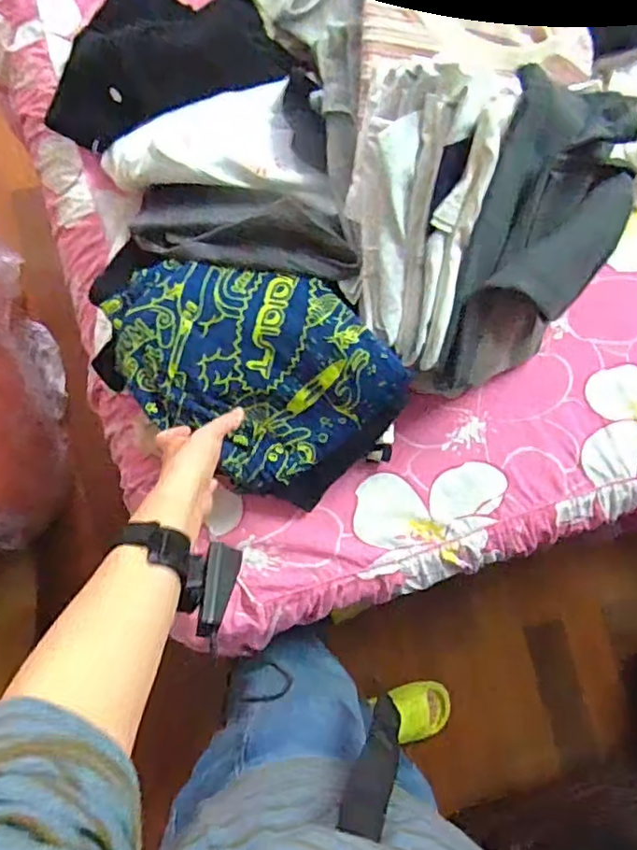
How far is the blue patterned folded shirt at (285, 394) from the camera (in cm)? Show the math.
Opposite edges: (114, 259), (370, 453)
Physical size ≈ 33.7 cm
Apparent size = √((370 - 114)² + (453 - 259)²) = 321 px
Focal length ≈ 620 px
Distance = focal length × physical size / apparent size = 620 × 33.7 / 321 = 65.1 cm
